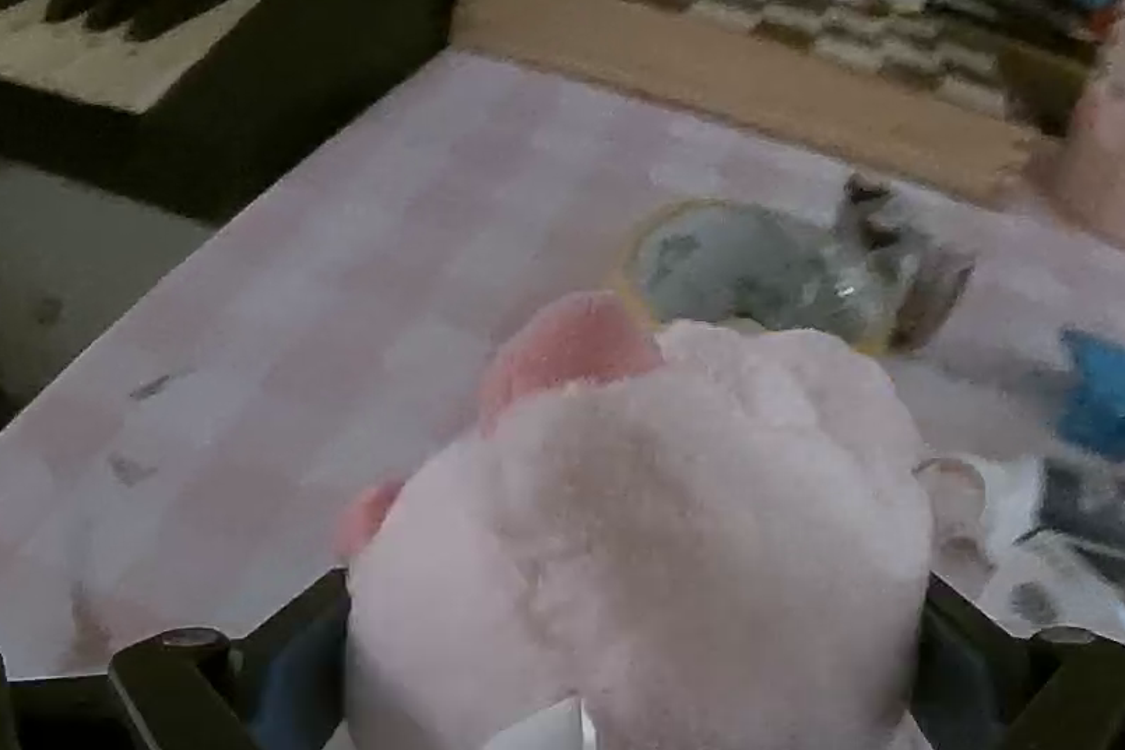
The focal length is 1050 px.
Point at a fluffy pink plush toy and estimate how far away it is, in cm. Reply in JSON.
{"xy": [685, 531], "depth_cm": 10.1}
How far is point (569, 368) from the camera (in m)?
0.106
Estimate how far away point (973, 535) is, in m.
0.268
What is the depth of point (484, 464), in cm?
10.6
